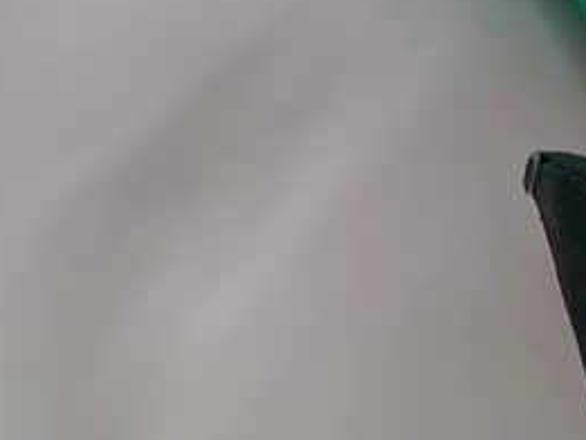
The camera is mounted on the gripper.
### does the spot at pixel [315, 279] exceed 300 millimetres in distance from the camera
no

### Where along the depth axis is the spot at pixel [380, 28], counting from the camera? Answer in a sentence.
The camera is separated from the spot at pixel [380, 28] by 223 millimetres.

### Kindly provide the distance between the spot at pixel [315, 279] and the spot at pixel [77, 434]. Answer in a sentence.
A string stretched from the spot at pixel [315, 279] to the spot at pixel [77, 434] would measure 54 millimetres.

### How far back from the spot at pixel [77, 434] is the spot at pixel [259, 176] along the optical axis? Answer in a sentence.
The camera's distance to the spot at pixel [259, 176] is greater than its distance to the spot at pixel [77, 434] by 40 millimetres.

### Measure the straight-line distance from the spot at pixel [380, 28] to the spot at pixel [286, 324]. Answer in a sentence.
From the spot at pixel [380, 28] to the spot at pixel [286, 324] it is 89 millimetres.

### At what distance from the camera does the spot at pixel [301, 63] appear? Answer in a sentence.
The camera is separated from the spot at pixel [301, 63] by 213 millimetres.

